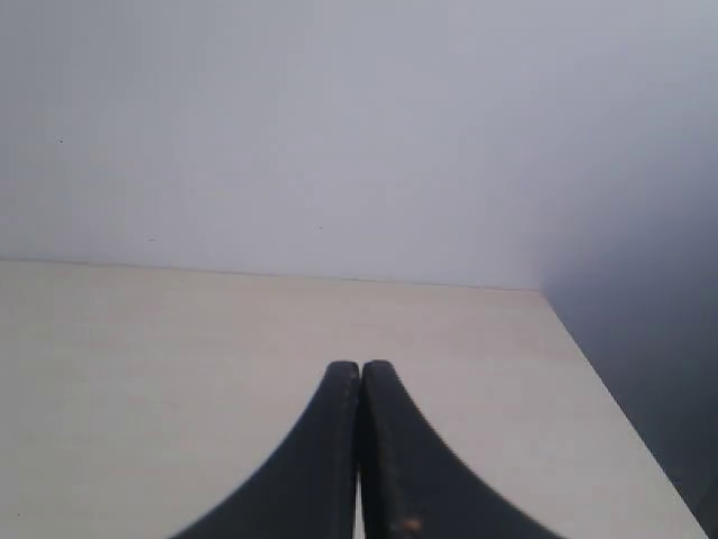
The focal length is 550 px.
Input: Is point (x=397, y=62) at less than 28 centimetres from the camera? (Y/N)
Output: N
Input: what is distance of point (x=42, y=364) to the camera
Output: about 54.2 centimetres
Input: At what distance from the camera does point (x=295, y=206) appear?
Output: about 67.3 centimetres
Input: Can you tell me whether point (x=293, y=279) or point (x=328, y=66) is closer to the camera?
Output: point (x=328, y=66)
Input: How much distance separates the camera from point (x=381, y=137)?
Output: about 62.8 centimetres
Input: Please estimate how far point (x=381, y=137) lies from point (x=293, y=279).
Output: about 22.4 centimetres
